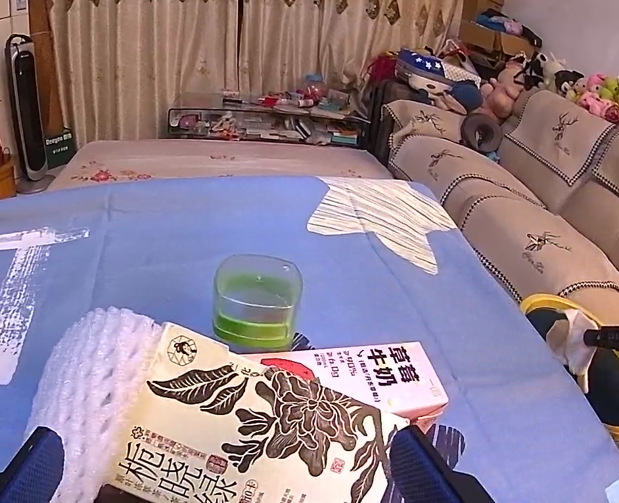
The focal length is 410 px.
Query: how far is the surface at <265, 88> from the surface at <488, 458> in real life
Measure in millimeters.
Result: Around 2907 mm, point to point.
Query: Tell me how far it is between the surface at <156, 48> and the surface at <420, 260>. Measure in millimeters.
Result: Straight line: 2634 mm.
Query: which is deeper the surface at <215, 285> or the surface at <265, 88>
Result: The surface at <265, 88> is further.
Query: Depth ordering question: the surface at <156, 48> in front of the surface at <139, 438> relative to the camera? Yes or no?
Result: No
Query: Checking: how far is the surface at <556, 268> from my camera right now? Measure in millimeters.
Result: I'd say 1093 mm.
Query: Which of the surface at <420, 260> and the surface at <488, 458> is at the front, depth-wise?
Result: It looks like the surface at <488, 458> is nearer.
